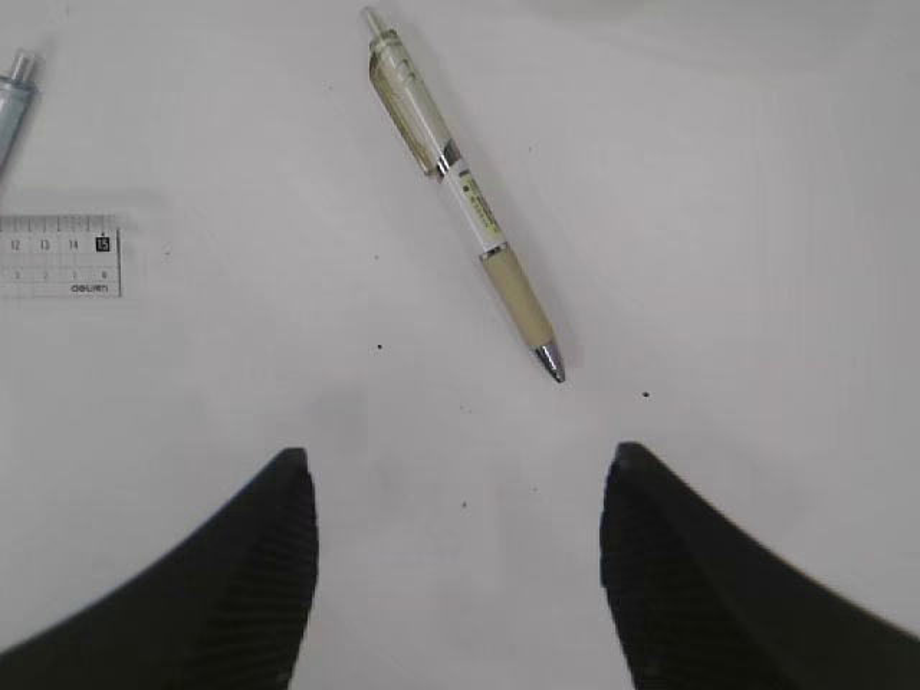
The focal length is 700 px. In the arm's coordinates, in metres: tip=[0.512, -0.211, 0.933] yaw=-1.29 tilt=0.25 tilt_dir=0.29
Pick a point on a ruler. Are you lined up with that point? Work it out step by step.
Ruler: pixel (52, 255)
Where the gripper would land: (450, 319)
Error right in the image ≈ -0.143 m
Error up in the image ≈ 0.025 m
Image right, in the arm's axes = (cos(yaw), sin(yaw)) = (cos(-1.29), sin(-1.29)) = (0.277, -0.961)
Image up, in the arm's axes = (-sin(yaw), cos(yaw)) = (0.961, 0.277)
Move = error right × image right + error up × image up = -0.143 × (0.277, -0.961) + 0.025 × (0.961, 0.277) = (-0.016, 0.144) m
Target = tip + move = (0.512, -0.211) + (-0.016, 0.144) = (0.496, -0.067) m
Length of the move = √((-0.016)² + 0.144²) = 0.145 m
Lined up (within 0.02 m)? 0.145 ≥ 0.02, so no
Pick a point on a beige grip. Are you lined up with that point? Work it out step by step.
Beige grip: pixel (503, 266)
Where the gripper would land: (450, 319)
Error right in the image ≈ 0.020 m
Error up in the image ≈ 0.021 m
Image right, in the arm's axes = (cos(yaw), sin(yaw)) = (cos(-1.29), sin(-1.29)) = (0.277, -0.961)
Image up, in the arm's axes = (-sin(yaw), cos(yaw)) = (0.961, 0.277)
Move = error right × image right + error up × image up = 0.020 × (0.277, -0.961) + 0.021 × (0.961, 0.277) = (0.026, -0.013) m
Target = tip + move = (0.512, -0.211) + (0.026, -0.013) = (0.538, -0.224) m
Length of the move = √(0.026² + (-0.013)²) = 0.029 m
Lined up (within 0.02 m)? 0.029 ≥ 0.02, so no
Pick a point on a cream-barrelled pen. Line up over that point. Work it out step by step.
Cream-barrelled pen: pixel (400, 86)
Where the gripper would land: (450, 319)
Error right in the image ≈ -0.017 m
Error up in the image ≈ 0.083 m
Image right, in the arm's axes = (cos(yaw), sin(yaw)) = (cos(-1.29), sin(-1.29)) = (0.277, -0.961)
Image up, in the arm's axes = (-sin(yaw), cos(yaw)) = (0.961, 0.277)
Move = error right × image right + error up × image up = -0.017 × (0.277, -0.961) + 0.083 × (0.961, 0.277) = (0.075, 0.039) m
Target = tip + move = (0.512, -0.211) + (0.075, 0.039) = (0.587, -0.172) m
Length of the move = √(0.075² + 0.039²) = 0.085 m
Lined up to begin with (within 0.02 m)? 0.085 ≥ 0.02, so no
